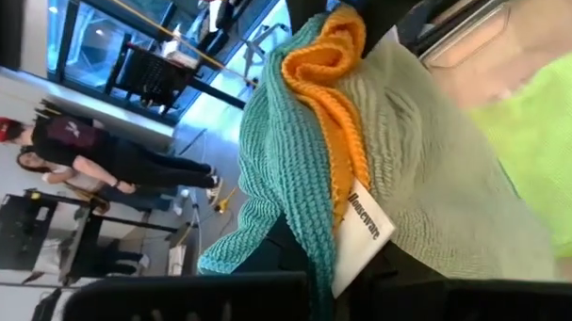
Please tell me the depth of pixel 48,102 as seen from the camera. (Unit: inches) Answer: 122.4 in.
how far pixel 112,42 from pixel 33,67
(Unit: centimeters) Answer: 81.5 cm.
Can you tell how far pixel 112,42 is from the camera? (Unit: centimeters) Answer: 294.4 cm.
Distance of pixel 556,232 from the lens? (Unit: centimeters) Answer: 25.3 cm.
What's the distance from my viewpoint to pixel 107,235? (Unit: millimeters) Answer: 3059 mm.
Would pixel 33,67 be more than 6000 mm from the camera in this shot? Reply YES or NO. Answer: NO.
